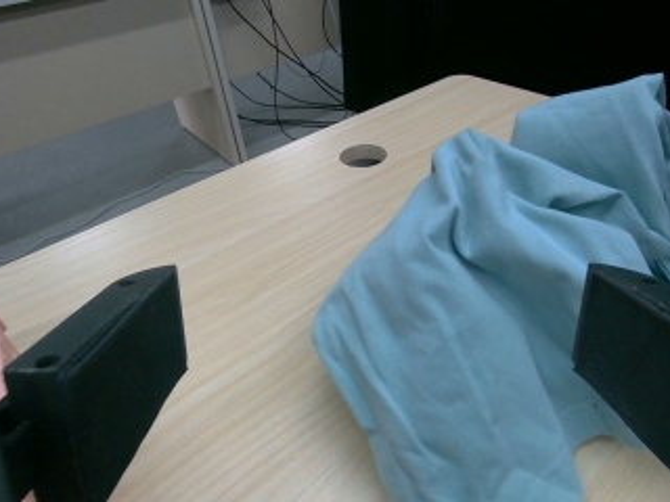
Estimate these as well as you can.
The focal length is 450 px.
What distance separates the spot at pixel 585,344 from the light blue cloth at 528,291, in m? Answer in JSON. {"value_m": 0.120}
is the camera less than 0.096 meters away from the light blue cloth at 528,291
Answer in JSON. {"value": false}
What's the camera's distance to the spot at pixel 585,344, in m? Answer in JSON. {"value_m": 0.092}
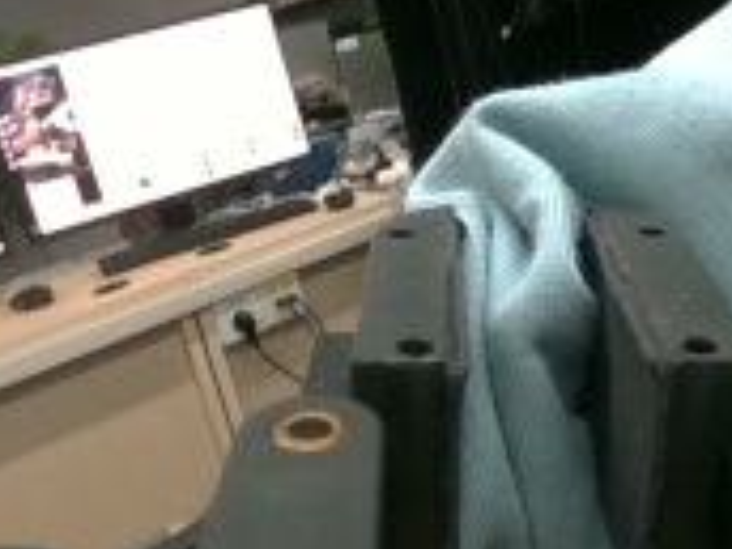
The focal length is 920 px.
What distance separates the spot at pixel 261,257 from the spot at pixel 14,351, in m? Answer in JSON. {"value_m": 0.435}
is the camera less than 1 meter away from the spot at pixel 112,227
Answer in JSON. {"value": false}
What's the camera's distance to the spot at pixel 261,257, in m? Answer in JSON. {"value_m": 1.688}
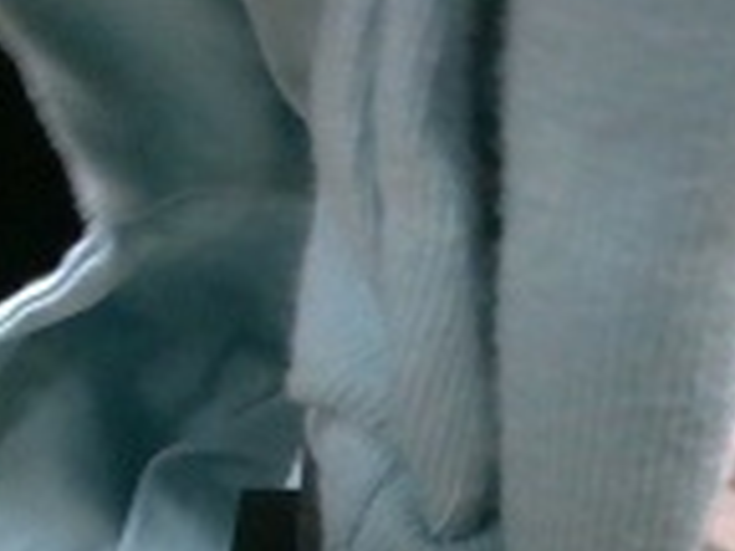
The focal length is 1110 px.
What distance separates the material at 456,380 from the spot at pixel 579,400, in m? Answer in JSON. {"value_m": 0.009}
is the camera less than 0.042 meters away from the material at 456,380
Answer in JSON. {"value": false}
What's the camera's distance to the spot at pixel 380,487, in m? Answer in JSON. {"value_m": 0.076}
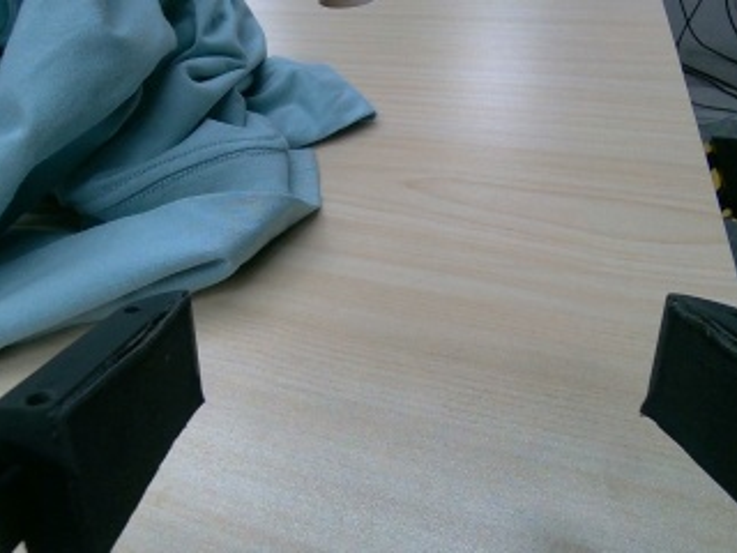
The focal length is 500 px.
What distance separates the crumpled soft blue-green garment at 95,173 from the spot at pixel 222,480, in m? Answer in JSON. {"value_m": 0.123}
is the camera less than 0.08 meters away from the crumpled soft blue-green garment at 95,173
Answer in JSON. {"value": false}
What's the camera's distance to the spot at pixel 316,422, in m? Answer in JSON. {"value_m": 0.148}
